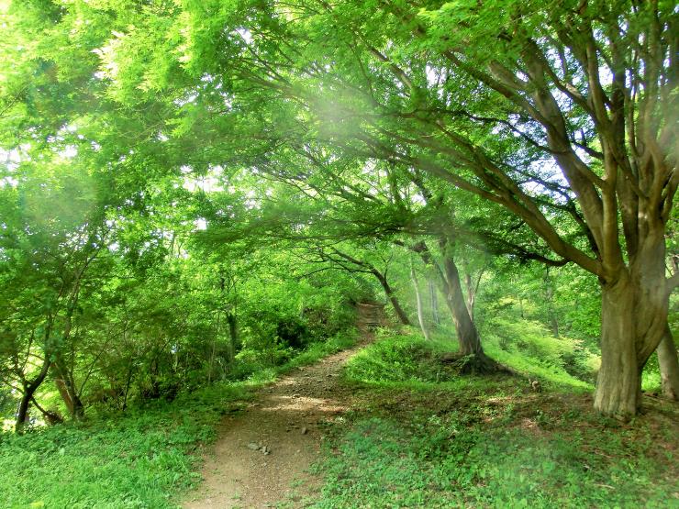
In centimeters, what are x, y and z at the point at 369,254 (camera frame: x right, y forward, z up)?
(104, 1278, 0)

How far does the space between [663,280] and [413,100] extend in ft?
15.3

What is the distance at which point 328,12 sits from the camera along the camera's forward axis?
133 inches

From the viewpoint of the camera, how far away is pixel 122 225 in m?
6.92

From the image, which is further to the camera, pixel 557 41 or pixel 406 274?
pixel 406 274

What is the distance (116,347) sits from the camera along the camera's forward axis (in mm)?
7340

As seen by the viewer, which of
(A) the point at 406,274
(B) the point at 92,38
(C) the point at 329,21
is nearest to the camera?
(C) the point at 329,21

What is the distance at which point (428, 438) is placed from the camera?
5.50m

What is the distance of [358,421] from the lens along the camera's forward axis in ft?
21.5

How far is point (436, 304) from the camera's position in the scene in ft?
69.4

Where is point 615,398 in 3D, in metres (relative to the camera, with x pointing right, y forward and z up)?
(4.03, 5.37, -2.11)

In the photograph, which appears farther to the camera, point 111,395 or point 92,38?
point 111,395

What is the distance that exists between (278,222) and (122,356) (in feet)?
14.6

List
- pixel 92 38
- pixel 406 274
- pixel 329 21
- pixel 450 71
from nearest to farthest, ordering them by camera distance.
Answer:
pixel 329 21 → pixel 92 38 → pixel 450 71 → pixel 406 274

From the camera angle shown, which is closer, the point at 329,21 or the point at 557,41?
the point at 329,21

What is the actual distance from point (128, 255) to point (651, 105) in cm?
845

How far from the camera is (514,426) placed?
5.52 meters

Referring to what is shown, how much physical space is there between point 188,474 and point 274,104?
15.9 feet

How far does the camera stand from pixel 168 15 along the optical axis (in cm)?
417

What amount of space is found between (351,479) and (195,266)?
23.6 feet

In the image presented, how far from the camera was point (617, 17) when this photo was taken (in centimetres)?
365

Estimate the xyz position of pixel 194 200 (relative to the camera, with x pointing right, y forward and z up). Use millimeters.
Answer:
(-2703, 6867, 1012)

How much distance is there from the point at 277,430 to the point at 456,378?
582cm
